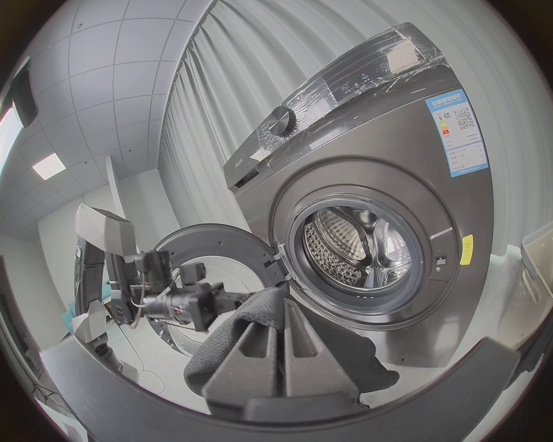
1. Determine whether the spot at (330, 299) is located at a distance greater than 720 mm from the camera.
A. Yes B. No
B
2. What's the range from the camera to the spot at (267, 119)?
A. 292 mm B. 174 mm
A
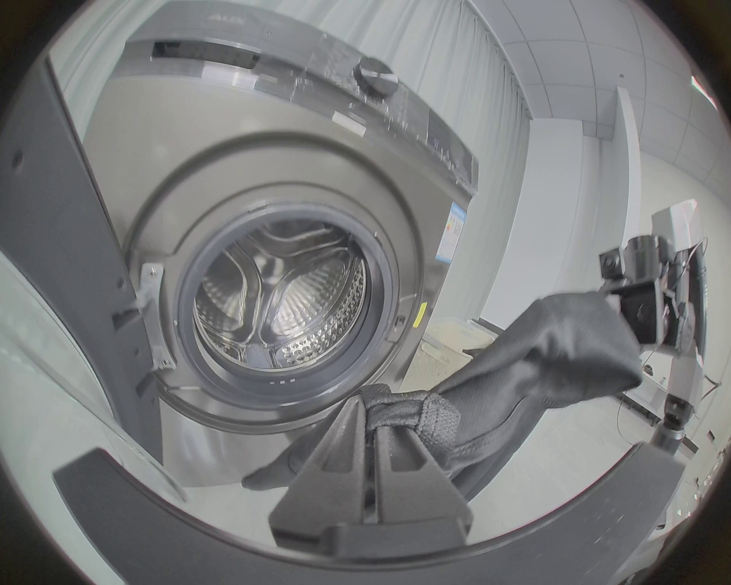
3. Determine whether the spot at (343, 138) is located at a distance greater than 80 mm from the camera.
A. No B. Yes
B
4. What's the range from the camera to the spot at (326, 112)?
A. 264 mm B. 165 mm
B
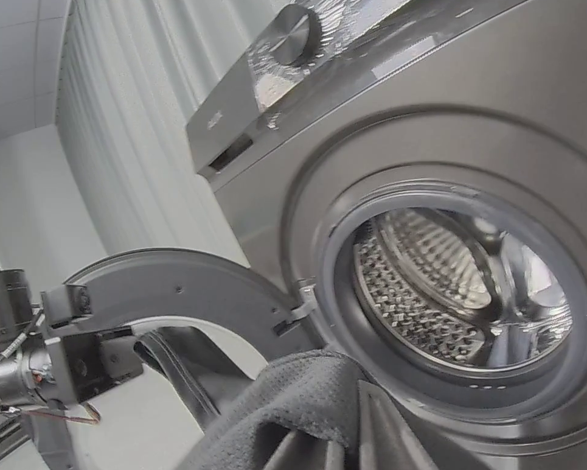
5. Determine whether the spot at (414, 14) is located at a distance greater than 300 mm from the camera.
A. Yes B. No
B
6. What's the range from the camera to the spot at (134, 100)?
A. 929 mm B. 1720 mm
B
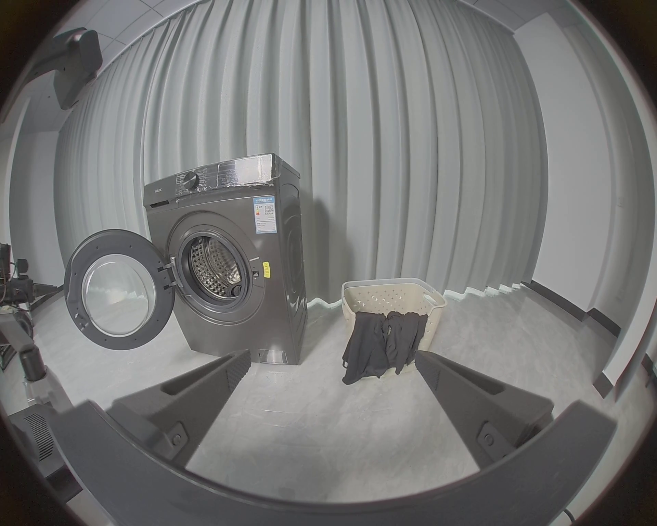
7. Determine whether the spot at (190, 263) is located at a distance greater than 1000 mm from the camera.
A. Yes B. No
B
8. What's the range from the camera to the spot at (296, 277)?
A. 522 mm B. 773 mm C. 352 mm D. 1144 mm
B
